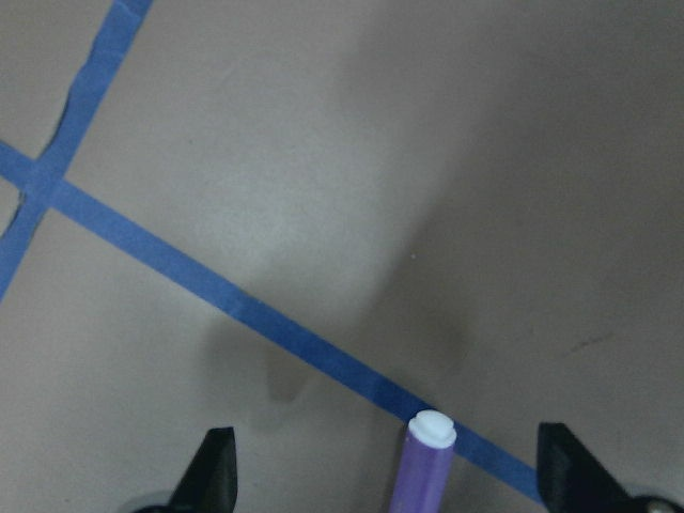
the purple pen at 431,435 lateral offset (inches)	right 0.6
